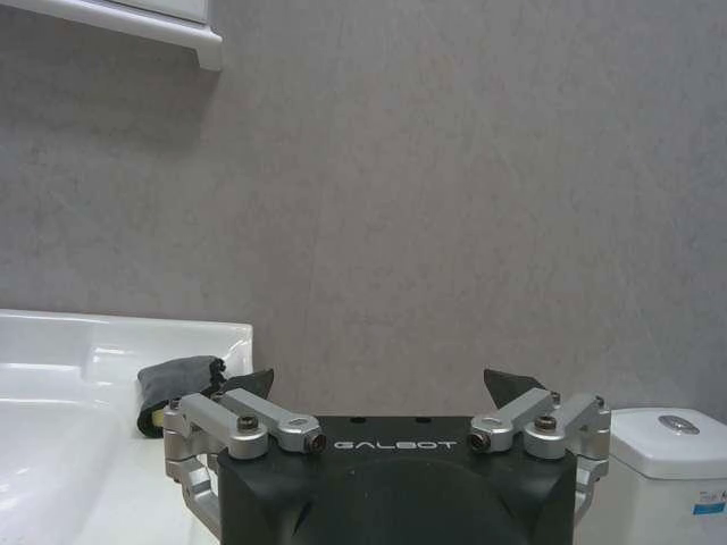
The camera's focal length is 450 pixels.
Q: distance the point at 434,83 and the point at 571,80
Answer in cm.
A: 26 cm
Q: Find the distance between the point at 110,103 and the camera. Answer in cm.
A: 58 cm
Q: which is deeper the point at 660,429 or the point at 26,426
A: the point at 660,429
